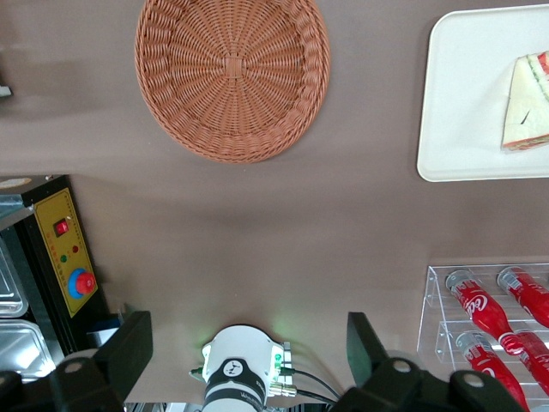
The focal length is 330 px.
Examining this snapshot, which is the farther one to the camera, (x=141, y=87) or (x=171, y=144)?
(x=171, y=144)

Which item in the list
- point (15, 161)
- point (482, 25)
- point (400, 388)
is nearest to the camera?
point (400, 388)

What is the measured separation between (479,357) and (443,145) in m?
0.37

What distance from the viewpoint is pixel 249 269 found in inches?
27.36

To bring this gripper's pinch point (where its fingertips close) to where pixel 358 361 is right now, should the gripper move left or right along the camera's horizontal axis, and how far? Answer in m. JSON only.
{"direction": "right", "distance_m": 0.043}

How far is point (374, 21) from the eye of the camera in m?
0.51

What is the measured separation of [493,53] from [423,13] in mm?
129

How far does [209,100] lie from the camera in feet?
1.83

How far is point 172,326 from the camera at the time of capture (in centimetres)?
76.8

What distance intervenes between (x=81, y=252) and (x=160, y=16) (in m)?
0.47

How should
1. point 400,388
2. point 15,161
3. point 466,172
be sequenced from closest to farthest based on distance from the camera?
point 400,388, point 466,172, point 15,161

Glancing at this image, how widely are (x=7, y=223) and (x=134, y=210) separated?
20.5 centimetres

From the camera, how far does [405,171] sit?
59.7cm

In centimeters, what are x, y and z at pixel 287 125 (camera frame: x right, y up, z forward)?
(1.8, 13.9, 54.7)

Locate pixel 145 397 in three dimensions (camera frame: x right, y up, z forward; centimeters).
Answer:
(-34.5, -49.1, 86.6)

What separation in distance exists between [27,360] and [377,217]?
0.76m

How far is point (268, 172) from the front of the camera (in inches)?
24.05

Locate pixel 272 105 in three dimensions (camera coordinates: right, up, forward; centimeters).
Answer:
(-0.7, 17.6, 55.4)

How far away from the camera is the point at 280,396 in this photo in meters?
0.84

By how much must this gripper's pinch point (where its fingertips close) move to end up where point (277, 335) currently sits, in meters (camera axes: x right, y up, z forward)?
(0.014, -0.233, 0.597)

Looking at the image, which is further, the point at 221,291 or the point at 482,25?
the point at 221,291

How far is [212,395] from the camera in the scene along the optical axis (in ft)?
1.99

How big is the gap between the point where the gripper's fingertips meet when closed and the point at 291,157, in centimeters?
46.0

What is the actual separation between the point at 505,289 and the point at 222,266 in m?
0.56

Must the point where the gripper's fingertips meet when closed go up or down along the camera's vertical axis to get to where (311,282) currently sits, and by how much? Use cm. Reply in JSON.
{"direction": "down", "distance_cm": 9.9}

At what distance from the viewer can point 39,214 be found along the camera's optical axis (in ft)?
1.81

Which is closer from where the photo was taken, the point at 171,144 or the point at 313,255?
the point at 171,144
